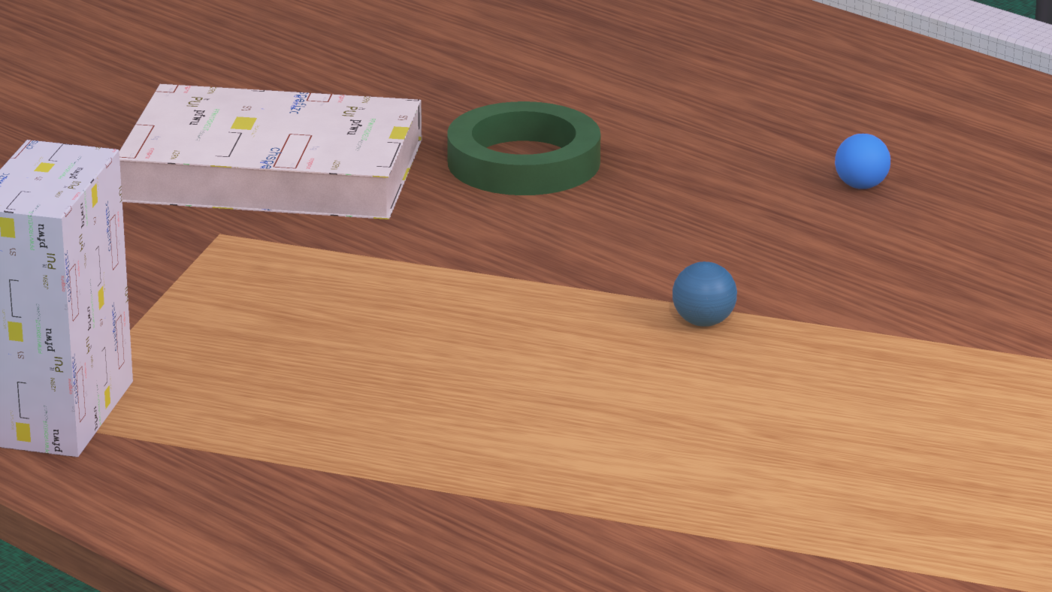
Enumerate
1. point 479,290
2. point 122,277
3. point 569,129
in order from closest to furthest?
point 122,277 → point 479,290 → point 569,129

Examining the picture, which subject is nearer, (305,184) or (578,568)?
(578,568)

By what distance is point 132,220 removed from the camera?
233.2 centimetres

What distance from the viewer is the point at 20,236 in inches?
77.65

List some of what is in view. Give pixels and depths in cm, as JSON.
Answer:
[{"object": "book", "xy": [271, 151], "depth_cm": 235.5}]

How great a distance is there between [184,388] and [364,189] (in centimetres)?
27.2

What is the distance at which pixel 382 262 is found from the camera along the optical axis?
2273mm

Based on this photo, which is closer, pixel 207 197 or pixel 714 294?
pixel 714 294

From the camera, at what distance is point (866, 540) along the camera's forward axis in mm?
1951

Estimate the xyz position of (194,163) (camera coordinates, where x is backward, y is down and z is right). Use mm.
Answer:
(-2337, -94, -234)

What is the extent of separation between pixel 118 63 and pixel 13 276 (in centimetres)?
61.7

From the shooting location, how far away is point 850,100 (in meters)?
2.519

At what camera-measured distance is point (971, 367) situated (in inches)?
84.28

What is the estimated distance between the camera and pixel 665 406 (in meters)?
2.094

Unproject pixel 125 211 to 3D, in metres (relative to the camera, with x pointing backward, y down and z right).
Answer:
(-2.345, -0.060, -0.284)

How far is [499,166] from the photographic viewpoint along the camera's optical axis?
92.99 inches

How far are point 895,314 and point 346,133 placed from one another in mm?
435

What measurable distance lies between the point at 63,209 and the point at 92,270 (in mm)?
65
